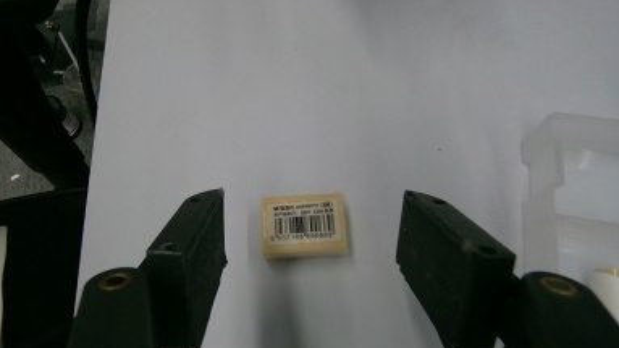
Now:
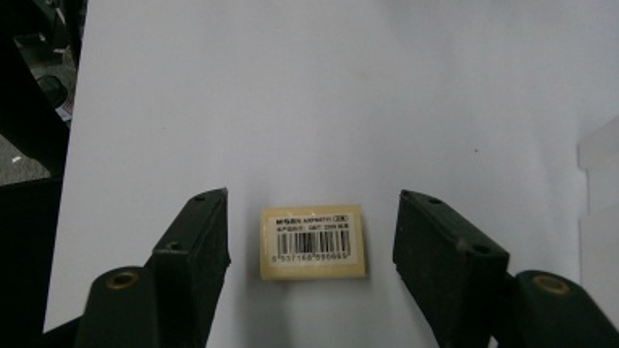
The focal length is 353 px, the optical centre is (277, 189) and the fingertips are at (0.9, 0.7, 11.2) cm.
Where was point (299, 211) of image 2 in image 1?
[292, 199]
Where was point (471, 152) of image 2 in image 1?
[435, 151]
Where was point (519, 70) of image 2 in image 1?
[475, 83]
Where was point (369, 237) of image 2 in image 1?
[350, 219]
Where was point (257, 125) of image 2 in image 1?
[256, 131]
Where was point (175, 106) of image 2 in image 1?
[184, 116]
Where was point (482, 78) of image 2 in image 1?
[445, 90]
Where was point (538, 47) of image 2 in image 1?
[491, 65]
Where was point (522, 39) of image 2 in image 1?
[478, 58]
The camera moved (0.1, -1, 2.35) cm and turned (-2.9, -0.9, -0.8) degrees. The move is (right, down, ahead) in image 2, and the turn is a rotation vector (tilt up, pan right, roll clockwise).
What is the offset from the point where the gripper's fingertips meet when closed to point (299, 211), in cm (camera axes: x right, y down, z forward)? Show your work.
Same point in image 1: (292, 199)
Lens distortion: small
Without the rotation = (292, 199) rotated by (2.9, 0.9, 0.8) degrees = (298, 181)
Shift in y = 181 - 211 = -30 px
Pixels from centre = 181 - 189 = -8 px
Depth = (focal length * move down - pixels from centre * move ahead) / shift = (353 * (-1) - (-8) * 2.35) / (-30) = (-353 - (-18.8)) / (-30) = -334.2 / (-30) = 11.1 cm
Right of the camera = (x - centre x) * depth / focal length = (299 - 277) * 11.1 / 353 = 0.7 cm
Down from the camera = (y - centre y) * depth / focal length = (211 - 189) * 11.1 / 353 = 0.7 cm
From the fingertips = (right, down, depth) - fingertips = (0.7, 0.7, 11.1) - (0.9, 0.7, 11.2) = (-0.2, 0.0, -0.1) cm
Between the fingers? yes
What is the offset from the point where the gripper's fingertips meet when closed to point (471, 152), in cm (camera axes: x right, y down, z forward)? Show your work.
Same point in image 1: (435, 151)
Lens distortion: small
Without the rotation = (435, 151) rotated by (2.9, 0.9, 0.8) degrees = (443, 135)
Shift in x = 443 - 471 = -28 px
Pixels from centre = 443 - 277 = 166 px
Depth = (focal length * move right - pixels from centre * move ahead) / shift = (353 * 0.1 - 166 * 2.35) / (-28) = (35.3 - 390.1) / (-28) = -354.8 / (-28) = 12.7 cm
Right of the camera = (x - centre x) * depth / focal length = (471 - 277) * 12.7 / 353 = 7.0 cm
Down from the camera = (y - centre y) * depth / focal length = (152 - 189) * 12.7 / 353 = -1.3 cm
From the fingertips = (right, down, depth) - fingertips = (7.0, -1.3, 12.7) - (0.9, 0.7, 11.2) = (6.1, -2.0, 1.5) cm
Between the fingers? no
